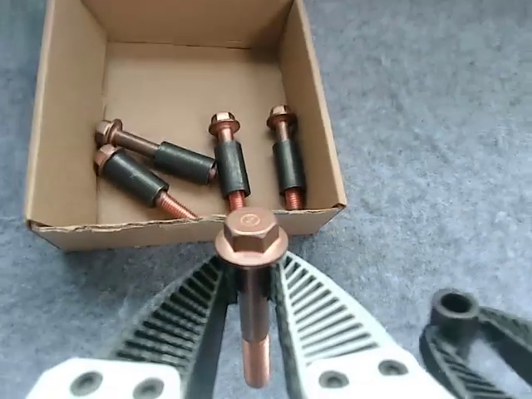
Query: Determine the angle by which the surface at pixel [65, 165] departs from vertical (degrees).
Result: 18 degrees
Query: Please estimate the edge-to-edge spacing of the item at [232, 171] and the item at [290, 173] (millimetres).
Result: 20 mm
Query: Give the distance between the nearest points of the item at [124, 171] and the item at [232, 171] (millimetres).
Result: 30 mm
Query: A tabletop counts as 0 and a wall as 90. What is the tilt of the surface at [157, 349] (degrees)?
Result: 37 degrees
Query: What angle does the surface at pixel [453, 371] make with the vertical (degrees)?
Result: 58 degrees
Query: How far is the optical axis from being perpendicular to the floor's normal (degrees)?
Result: 65 degrees
